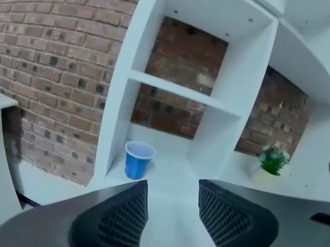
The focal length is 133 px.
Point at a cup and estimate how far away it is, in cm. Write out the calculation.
Pixel: (140, 158)
Endpoints: (125, 160), (151, 160)
Apparent span = 151 - 125 = 26 px
True span ≈ 5.9 cm
Distance from the camera = focal length * true span / apparent span = 133 * 5.9 / 26 = 30.2 cm
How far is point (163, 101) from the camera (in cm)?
57.6
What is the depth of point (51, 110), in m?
0.503
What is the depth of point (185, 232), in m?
0.226
